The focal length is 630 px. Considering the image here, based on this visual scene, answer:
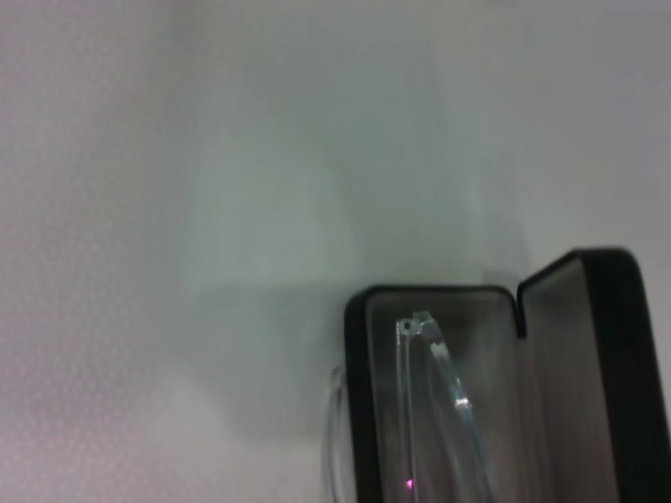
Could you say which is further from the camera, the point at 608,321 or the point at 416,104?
the point at 416,104

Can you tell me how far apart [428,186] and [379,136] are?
0.026 meters

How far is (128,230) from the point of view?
0.610ft

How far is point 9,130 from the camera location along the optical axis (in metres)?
0.178

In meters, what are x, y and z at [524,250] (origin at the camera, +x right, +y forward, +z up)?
(0.073, 0.254, 0.001)

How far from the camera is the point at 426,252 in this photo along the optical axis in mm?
232

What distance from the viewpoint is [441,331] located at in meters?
0.222

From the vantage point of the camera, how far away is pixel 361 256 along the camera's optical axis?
219 mm

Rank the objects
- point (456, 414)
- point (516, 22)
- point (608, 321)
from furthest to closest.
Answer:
point (516, 22), point (456, 414), point (608, 321)

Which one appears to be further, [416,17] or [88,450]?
[416,17]

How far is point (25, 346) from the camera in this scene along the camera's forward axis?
0.169m

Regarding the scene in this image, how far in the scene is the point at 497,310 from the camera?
224mm

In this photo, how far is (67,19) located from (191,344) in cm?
10.4

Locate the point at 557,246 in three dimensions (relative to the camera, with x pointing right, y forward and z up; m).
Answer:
(0.088, 0.262, 0.003)

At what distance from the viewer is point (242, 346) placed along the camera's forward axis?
19.4 centimetres

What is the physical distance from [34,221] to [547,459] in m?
0.167

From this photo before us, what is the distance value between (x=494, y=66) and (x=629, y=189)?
0.280 ft

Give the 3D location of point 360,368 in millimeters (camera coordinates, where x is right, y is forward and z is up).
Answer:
(6, 204, -37)

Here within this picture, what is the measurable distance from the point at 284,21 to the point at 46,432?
152 millimetres

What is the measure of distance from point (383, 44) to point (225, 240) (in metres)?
0.102

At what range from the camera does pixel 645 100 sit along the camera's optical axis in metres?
0.306

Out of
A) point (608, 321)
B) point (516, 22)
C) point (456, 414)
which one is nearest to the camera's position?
point (608, 321)
